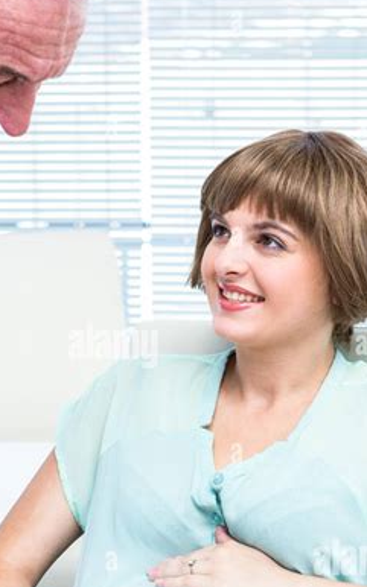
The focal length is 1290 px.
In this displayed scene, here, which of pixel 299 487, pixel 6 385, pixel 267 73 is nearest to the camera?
pixel 299 487

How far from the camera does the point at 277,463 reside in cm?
134

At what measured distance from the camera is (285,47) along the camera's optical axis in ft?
14.3

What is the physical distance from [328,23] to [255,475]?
3.22 metres

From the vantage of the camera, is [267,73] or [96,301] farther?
[267,73]

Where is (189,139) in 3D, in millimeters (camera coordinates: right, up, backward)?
(19, 520, -4415)

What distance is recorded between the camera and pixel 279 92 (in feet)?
14.4

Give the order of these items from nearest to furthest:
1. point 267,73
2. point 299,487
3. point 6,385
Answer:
point 299,487 → point 6,385 → point 267,73

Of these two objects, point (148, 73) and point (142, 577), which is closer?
point (142, 577)

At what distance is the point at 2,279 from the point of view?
2.78 m

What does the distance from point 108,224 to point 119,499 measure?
3148 millimetres

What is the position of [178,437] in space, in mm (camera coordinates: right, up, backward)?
(-5, -156, -1399)

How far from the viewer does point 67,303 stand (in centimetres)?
277

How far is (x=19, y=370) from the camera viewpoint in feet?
8.91

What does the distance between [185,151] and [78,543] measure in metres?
2.33

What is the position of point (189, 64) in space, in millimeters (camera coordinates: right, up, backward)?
(19, 764, -4397)

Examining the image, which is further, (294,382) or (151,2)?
(151,2)

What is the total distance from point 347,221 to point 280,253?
77 mm

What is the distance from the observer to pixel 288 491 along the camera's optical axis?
4.31ft

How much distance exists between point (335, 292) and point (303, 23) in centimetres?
308

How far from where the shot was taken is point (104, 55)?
443cm

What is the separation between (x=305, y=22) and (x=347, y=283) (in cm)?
310

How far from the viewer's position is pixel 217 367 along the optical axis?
58.4 inches
